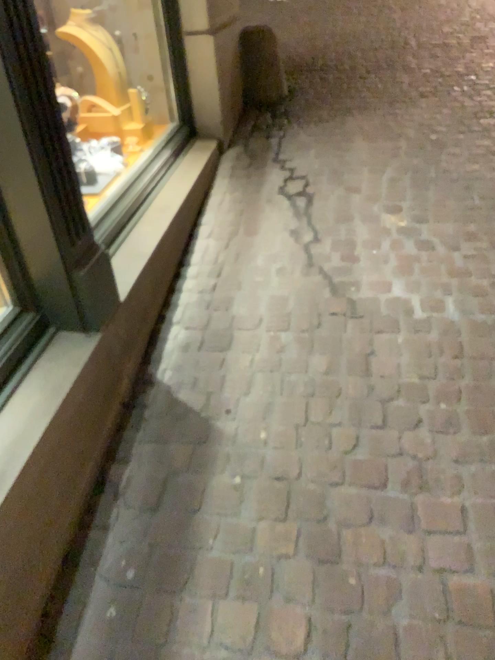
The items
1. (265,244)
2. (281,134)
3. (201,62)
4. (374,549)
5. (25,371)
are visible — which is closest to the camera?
(374,549)

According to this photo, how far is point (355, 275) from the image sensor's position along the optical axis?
84.9 inches

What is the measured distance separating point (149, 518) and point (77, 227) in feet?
2.61

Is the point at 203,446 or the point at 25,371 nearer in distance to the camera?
the point at 25,371

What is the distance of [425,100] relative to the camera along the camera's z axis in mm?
3646

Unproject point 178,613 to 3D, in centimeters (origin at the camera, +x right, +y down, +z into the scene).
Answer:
(-15, 63, 121)

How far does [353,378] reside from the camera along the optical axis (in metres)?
1.71

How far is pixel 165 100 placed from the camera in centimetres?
302

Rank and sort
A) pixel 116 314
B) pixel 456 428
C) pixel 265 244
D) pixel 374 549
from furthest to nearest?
pixel 265 244 > pixel 116 314 > pixel 456 428 > pixel 374 549

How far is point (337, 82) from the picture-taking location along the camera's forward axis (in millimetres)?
4031

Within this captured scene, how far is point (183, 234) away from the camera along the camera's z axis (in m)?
2.46

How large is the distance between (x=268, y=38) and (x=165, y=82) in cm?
105

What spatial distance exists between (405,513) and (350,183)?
185 centimetres

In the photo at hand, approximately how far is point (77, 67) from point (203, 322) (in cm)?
191

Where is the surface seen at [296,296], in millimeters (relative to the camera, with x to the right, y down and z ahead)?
(187, -99, 2080)

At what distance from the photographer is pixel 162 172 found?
2.67 metres

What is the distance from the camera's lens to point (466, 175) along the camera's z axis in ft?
9.03

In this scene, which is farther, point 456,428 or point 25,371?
point 456,428

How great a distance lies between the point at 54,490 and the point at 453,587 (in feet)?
3.03

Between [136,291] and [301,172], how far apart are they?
142 centimetres

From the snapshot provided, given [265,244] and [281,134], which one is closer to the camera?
[265,244]

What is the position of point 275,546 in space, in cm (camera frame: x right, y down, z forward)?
(7, 53, 131)

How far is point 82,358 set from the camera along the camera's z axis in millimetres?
1492
